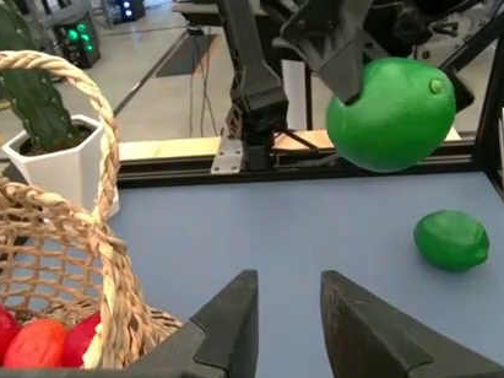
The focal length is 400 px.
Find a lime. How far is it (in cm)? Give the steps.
Pixel: (391, 113)
Endpoints: (363, 83), (430, 153)
Apparent span = √((430 - 363)² + (153 - 83)²) = 97 px
Physical span ≈ 5.3 cm
Depth = focal length × physical span / apparent span = 400 × 5.3 / 97 = 21.9 cm
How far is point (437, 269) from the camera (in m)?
0.473
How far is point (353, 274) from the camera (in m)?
0.485
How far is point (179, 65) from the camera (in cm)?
407.5
